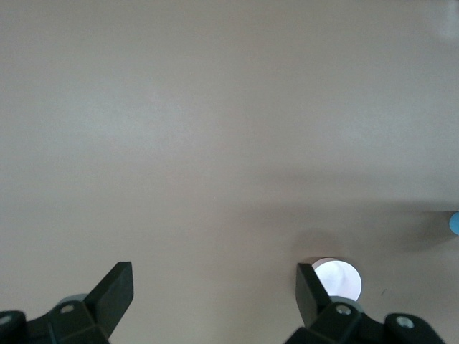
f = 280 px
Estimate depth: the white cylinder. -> around 63.4 centimetres
